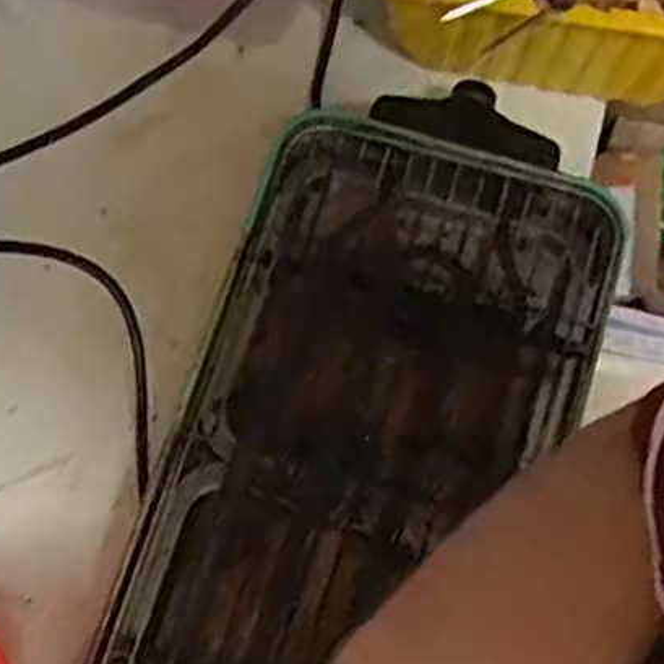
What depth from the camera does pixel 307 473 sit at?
0.617 metres

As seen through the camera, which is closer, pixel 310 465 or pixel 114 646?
pixel 114 646

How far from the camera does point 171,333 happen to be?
0.669 meters

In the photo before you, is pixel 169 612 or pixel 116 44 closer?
pixel 169 612

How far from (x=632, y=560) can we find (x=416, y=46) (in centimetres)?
45.0

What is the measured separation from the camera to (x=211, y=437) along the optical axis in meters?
0.606

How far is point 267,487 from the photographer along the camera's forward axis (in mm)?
609

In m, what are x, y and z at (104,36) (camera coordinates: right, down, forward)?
(-0.163, -0.211, 0.724)

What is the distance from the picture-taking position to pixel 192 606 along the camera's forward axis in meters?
0.580

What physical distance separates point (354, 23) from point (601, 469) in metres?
0.454

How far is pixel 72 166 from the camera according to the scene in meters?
0.698

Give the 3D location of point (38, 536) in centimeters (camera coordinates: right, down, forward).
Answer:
(-18.4, 12.8, 62.0)

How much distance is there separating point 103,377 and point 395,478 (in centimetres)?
20.8

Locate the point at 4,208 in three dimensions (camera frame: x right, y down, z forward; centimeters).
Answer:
(-22.5, -8.5, 68.4)

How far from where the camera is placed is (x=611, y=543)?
1.292ft

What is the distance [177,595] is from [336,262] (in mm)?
227

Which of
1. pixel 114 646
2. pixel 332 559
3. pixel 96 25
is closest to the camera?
pixel 114 646

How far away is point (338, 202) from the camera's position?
648 mm

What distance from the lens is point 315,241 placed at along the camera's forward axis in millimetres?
645

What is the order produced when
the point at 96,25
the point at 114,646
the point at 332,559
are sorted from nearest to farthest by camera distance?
1. the point at 114,646
2. the point at 332,559
3. the point at 96,25

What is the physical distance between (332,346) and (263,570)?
0.146 meters

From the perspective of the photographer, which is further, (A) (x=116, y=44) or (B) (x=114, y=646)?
(A) (x=116, y=44)

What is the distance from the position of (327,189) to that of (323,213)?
15mm
